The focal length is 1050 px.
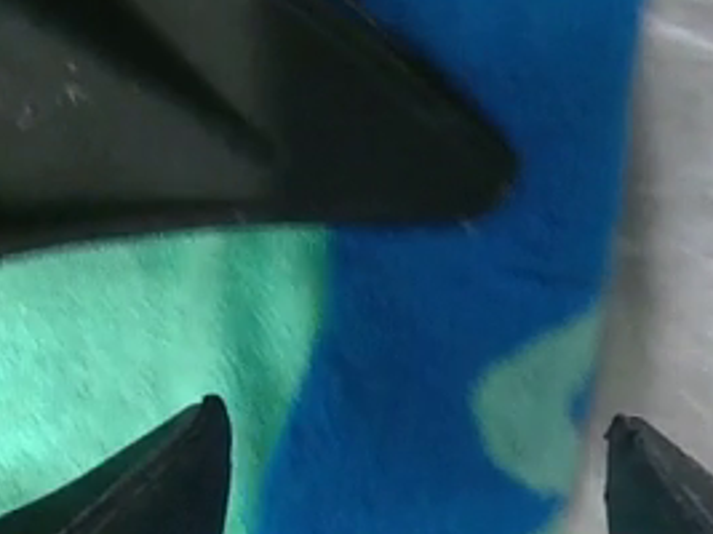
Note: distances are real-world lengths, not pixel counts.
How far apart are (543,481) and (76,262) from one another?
0.095 m

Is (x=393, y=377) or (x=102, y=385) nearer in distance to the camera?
(x=393, y=377)

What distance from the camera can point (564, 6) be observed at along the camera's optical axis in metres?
0.152

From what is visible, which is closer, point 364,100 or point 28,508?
point 28,508

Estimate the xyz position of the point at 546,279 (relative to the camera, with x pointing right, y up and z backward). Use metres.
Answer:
(0.030, -0.002, -0.162)

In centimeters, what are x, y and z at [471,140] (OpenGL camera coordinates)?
(1.7, 1.8, -15.1)

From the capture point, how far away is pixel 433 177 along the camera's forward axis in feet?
0.503

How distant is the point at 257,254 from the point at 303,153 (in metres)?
0.043

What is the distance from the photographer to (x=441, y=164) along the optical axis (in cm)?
15.2

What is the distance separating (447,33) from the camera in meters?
0.154

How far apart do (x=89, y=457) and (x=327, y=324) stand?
6.5 cm

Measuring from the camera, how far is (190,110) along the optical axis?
14.3 centimetres

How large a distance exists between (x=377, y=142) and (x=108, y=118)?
1.44 inches

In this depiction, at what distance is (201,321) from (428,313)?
5.1 cm

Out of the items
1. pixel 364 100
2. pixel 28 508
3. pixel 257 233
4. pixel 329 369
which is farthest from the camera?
pixel 257 233

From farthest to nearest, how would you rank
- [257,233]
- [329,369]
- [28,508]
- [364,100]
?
[257,233] > [329,369] > [364,100] > [28,508]

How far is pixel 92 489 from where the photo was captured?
0.359 feet

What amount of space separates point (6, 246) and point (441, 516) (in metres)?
0.076

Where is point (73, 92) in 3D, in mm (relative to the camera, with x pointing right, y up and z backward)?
(-36, 22, -139)

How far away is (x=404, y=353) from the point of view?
0.164 meters

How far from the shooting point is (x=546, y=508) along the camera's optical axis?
170mm

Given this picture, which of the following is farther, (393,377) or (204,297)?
(204,297)

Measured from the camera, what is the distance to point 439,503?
164 mm
